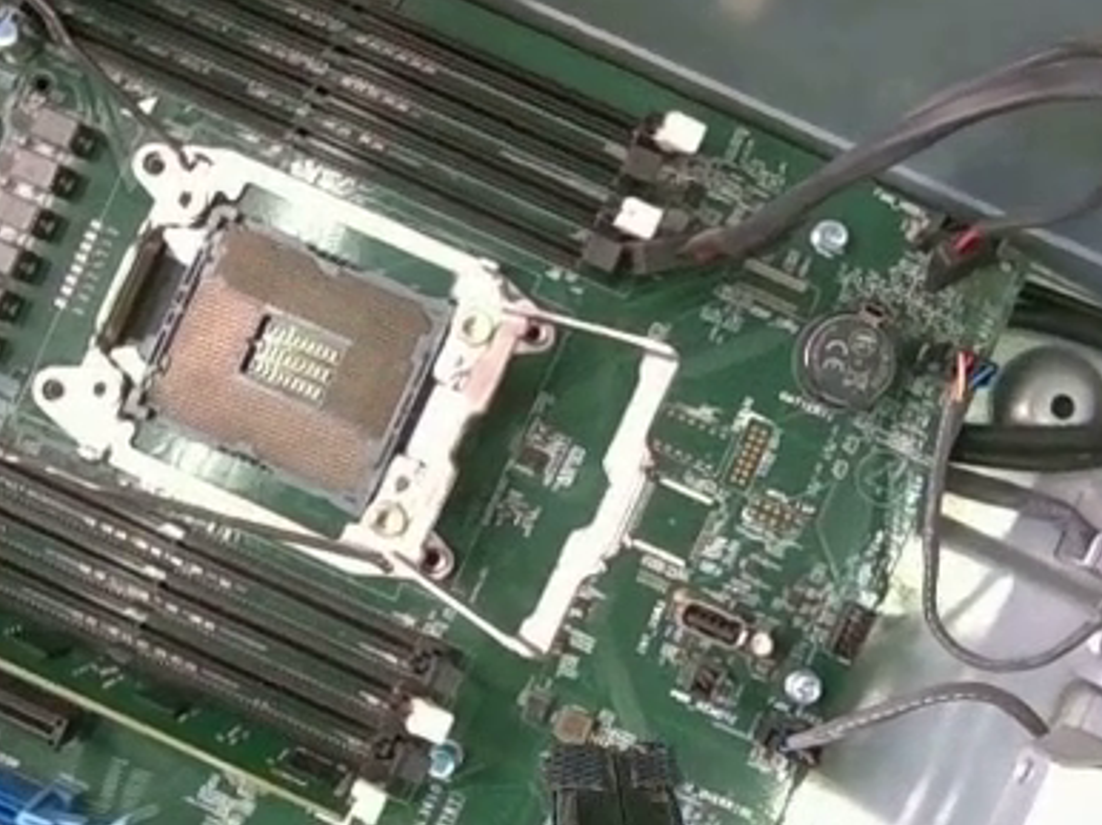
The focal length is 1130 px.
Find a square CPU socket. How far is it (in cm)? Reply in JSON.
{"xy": [292, 358], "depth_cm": 25.3}
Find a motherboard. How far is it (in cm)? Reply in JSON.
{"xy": [186, 452], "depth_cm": 25.3}
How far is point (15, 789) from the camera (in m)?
0.25
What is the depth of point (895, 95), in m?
0.22
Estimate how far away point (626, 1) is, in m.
0.23
